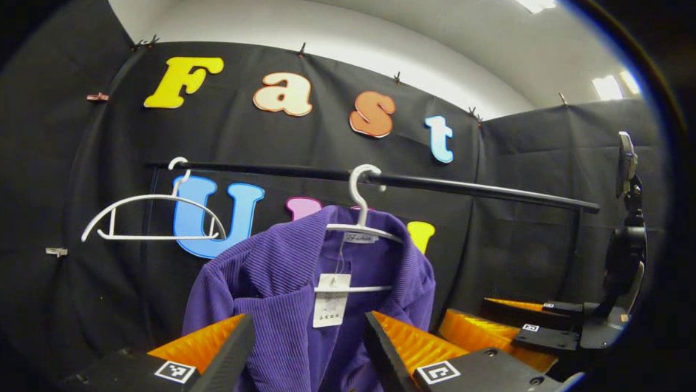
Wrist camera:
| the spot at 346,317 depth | 31.4 cm. |
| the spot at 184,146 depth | 67.5 cm. |
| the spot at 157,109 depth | 64.2 cm. |
